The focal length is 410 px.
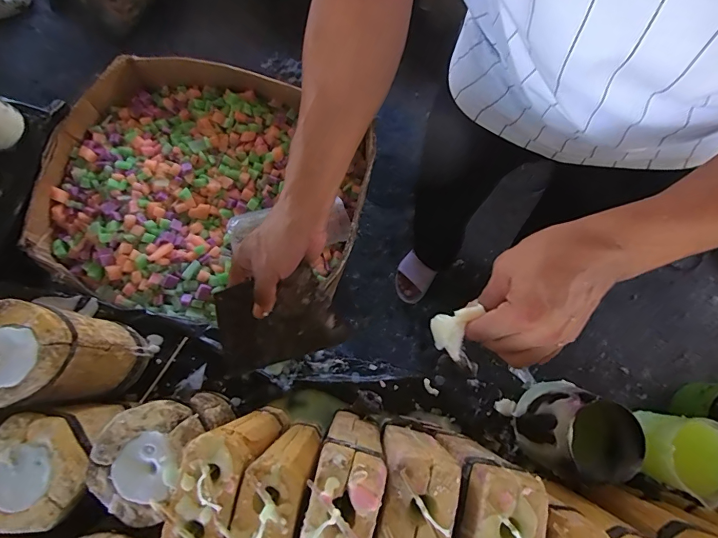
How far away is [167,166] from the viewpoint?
62.4 centimetres

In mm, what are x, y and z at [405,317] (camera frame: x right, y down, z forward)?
(142, 148, 1240)

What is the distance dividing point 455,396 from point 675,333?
1.093 m

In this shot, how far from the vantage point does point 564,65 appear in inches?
10.58

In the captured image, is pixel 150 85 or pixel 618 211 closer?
pixel 618 211

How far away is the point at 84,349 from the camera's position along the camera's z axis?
0.370 meters

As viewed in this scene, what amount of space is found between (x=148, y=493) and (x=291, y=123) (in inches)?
21.36

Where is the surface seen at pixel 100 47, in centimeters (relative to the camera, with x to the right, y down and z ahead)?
(-89.8, -76.6, 139.2)

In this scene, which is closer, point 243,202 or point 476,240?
point 243,202

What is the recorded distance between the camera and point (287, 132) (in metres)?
0.652

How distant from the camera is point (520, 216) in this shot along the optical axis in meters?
1.300

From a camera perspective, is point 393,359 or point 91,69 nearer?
point 393,359

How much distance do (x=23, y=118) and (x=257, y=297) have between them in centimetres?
43.4

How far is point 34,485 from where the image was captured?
0.325 metres

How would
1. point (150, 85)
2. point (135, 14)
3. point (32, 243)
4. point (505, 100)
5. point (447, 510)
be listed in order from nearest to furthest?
1. point (447, 510)
2. point (505, 100)
3. point (32, 243)
4. point (150, 85)
5. point (135, 14)

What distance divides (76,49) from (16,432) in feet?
5.185

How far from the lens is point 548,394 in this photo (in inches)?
17.70

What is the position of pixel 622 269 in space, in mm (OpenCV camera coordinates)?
(199, 1, 310)

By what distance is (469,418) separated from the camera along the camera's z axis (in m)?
0.484

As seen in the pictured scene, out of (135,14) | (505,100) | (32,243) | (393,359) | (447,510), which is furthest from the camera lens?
(135,14)

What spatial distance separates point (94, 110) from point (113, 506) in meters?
0.574

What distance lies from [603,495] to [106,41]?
1799 millimetres

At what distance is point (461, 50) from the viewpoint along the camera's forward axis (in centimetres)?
49.9
